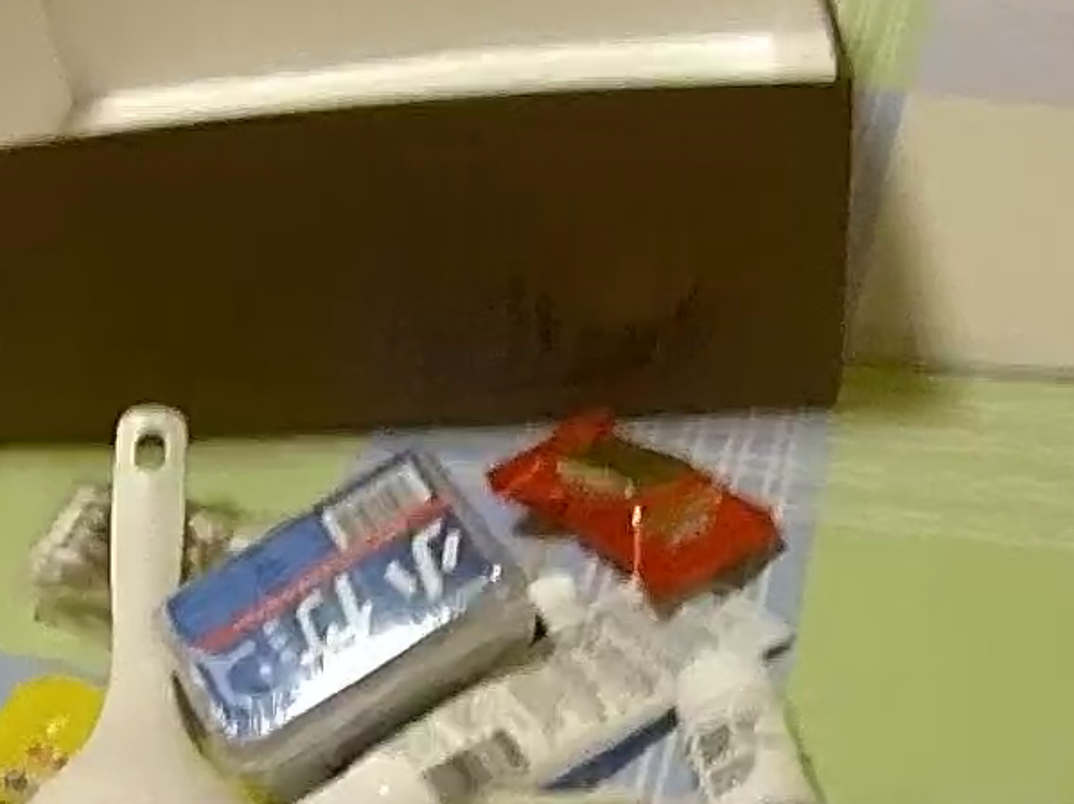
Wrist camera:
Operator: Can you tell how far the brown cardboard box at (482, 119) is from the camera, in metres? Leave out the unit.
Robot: 0.343
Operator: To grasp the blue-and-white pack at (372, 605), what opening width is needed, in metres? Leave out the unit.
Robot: 0.059
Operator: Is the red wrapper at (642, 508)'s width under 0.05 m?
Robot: Yes.
